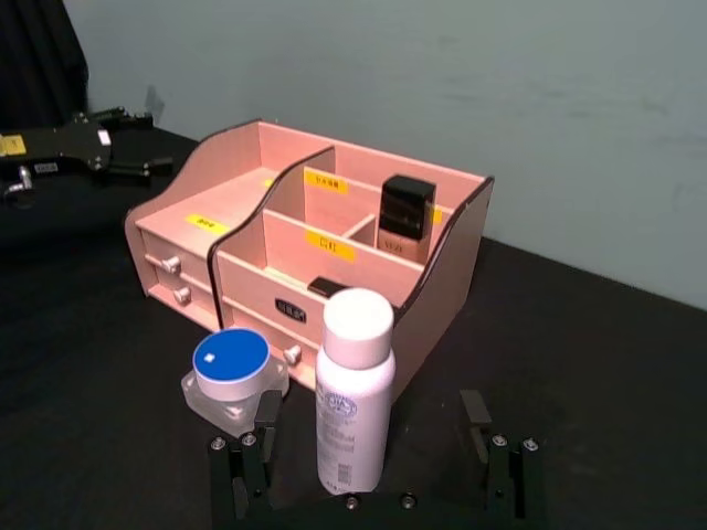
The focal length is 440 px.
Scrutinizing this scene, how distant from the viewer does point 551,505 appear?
0.282 meters

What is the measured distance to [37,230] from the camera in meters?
0.544

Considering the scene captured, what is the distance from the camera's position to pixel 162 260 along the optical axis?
411 millimetres

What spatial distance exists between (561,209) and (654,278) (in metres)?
0.124

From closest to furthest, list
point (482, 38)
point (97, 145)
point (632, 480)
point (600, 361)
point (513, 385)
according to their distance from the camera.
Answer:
1. point (632, 480)
2. point (513, 385)
3. point (600, 361)
4. point (97, 145)
5. point (482, 38)

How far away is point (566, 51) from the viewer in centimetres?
42.9

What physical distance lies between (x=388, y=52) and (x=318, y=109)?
0.143m

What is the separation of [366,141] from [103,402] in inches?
17.81

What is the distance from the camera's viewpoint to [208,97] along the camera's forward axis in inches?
30.33

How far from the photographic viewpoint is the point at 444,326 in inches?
15.98

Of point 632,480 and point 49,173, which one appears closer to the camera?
point 632,480

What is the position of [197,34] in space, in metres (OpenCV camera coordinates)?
(-0.254, -0.383, 0.715)

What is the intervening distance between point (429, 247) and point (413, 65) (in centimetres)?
27.8

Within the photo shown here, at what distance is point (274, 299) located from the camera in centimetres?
33.6

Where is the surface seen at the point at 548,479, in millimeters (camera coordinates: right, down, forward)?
(136, 147, 296)

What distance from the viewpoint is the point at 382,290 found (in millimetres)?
345

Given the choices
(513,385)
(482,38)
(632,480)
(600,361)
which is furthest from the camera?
(482,38)

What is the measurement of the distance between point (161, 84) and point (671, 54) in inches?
31.63

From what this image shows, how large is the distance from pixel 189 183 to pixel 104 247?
161 mm

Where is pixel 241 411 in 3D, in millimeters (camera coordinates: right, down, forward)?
(-75, 100, 297)

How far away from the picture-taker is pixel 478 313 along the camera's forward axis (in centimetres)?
43.7

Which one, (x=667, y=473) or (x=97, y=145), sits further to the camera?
(x=97, y=145)

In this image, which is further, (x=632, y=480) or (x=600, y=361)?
(x=600, y=361)
